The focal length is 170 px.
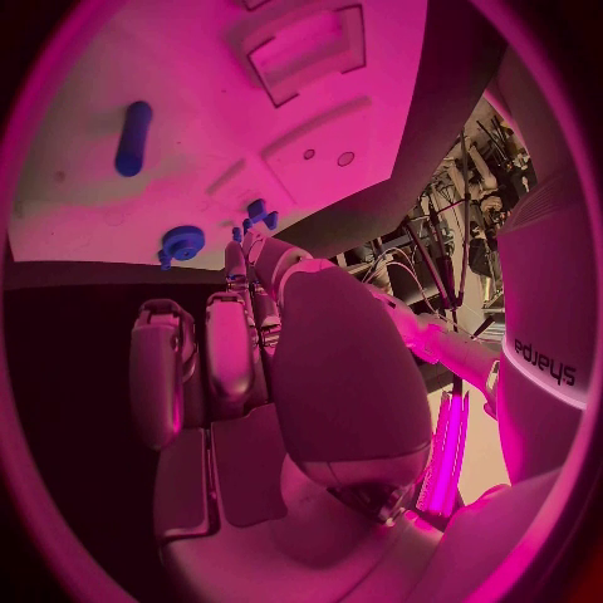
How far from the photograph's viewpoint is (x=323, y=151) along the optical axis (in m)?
0.15

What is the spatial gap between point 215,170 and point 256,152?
42 mm

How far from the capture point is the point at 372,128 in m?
0.14

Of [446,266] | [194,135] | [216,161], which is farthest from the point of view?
[446,266]

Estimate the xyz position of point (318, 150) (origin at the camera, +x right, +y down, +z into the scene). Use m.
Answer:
(0.023, -0.125, 0.148)

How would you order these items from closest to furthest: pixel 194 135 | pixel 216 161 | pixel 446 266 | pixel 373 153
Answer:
pixel 194 135
pixel 216 161
pixel 373 153
pixel 446 266

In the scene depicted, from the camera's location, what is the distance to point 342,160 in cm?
17.0

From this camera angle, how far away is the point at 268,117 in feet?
0.34

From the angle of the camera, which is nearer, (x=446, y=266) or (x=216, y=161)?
(x=216, y=161)

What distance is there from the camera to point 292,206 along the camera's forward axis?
241 millimetres

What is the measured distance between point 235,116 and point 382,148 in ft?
0.59

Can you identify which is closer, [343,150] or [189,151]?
[189,151]

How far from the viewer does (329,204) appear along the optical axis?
0.27 meters

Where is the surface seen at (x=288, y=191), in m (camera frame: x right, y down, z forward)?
(-0.010, -0.112, 0.200)

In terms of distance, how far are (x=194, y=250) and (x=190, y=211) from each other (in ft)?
0.17

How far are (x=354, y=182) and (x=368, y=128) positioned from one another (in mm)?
96

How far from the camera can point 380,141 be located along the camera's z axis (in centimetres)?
15.5

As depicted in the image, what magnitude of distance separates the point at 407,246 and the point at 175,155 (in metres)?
1.58

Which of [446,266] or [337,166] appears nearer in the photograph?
[337,166]

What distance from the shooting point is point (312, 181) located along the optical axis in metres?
0.20

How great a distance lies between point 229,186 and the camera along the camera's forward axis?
15.7 cm

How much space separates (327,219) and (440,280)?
576mm

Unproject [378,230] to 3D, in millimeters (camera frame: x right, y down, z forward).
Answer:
(294, -201, 544)
